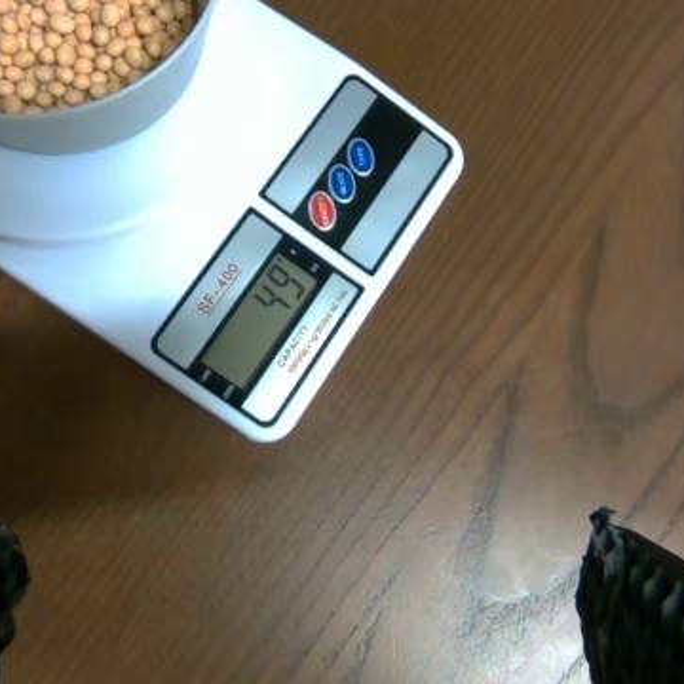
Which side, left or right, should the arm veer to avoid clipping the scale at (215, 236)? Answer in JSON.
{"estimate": "right"}

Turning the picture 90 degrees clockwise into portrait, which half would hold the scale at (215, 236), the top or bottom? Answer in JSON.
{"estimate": "top"}

